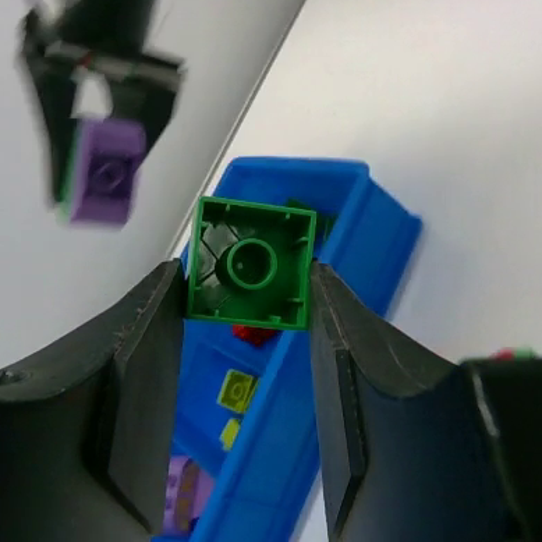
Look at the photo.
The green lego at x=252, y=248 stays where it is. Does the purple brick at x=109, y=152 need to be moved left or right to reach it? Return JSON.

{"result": "right"}

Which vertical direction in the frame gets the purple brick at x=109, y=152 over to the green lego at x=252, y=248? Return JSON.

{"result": "down"}

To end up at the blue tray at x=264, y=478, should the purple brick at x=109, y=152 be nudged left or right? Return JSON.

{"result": "right"}

